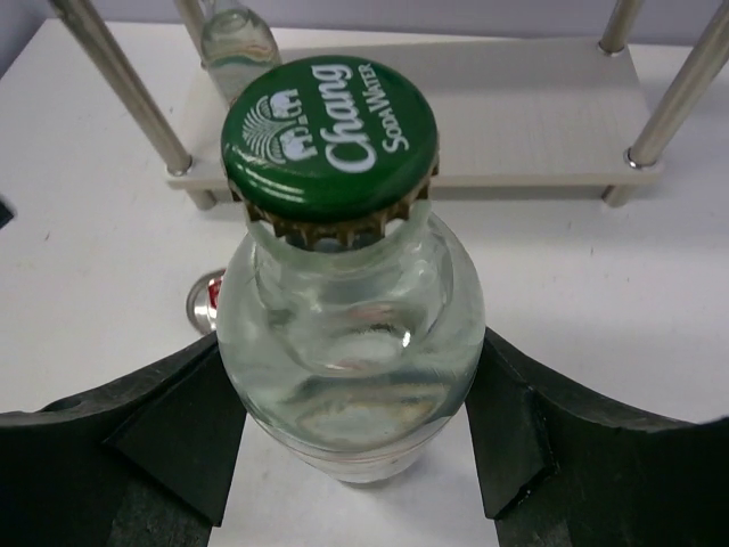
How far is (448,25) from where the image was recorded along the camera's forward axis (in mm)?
616

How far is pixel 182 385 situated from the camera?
90 mm

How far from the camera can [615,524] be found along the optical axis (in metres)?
0.056

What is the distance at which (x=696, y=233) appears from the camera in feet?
1.499

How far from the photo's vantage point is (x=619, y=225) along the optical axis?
46.8 centimetres

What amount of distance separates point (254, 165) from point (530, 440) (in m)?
0.064

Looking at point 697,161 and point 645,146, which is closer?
point 645,146

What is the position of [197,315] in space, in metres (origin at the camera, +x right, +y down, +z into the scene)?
(-0.124, 0.031, 0.315)

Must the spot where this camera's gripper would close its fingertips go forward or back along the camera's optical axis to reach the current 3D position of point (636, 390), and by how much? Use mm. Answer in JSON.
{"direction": "forward", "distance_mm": 244}

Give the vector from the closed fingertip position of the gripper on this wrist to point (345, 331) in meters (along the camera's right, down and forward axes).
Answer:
(0.001, -0.008, -0.074)

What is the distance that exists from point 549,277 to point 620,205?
12.0 cm

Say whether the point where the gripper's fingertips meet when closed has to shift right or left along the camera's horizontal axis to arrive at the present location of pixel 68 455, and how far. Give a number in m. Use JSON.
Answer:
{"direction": "left", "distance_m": 0.034}

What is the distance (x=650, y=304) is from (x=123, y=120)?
2.211 ft

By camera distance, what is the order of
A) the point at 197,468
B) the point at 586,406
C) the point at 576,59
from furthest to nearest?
the point at 576,59 → the point at 197,468 → the point at 586,406

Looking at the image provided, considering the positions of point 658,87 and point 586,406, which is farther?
point 658,87

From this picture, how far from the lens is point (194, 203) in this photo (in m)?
0.521

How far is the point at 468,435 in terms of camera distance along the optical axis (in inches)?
15.29

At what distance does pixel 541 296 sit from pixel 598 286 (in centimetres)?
5.8

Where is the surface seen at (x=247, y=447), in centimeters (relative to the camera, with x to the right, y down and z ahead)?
(-11.3, 15.8, 39.9)

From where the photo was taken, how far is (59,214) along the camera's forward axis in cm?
53.8

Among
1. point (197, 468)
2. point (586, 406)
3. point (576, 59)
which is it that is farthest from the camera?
point (576, 59)

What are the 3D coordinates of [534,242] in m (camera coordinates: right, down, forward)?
(0.168, -0.030, 0.467)

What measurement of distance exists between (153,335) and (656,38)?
2.353 ft

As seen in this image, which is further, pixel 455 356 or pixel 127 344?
pixel 127 344

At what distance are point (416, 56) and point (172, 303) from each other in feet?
1.271

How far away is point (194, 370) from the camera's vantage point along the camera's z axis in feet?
0.314

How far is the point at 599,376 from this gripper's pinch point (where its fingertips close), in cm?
33.6
